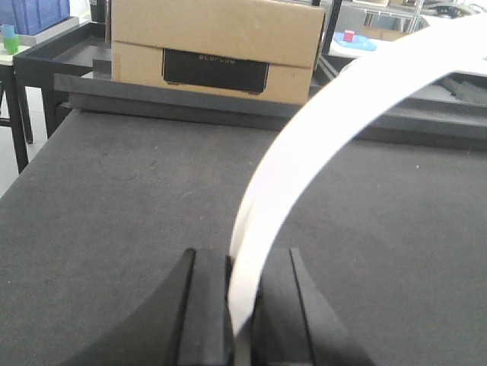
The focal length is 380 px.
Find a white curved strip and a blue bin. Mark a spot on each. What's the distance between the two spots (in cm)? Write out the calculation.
White curved strip: pixel (319, 130), depth ≈ 8.7 cm
Blue bin: pixel (34, 14), depth ≈ 137.9 cm
Gap across the image ≈ 92.5 cm
Depth gap = 137.9 − 8.7 = 129.2 cm
Total distance = √(gap across the image² + depth gap²) = √(92.5² + 129.2²) = 158.9 cm
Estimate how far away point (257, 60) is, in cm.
87.6
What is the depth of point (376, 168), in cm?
85.0
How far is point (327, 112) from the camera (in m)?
0.089
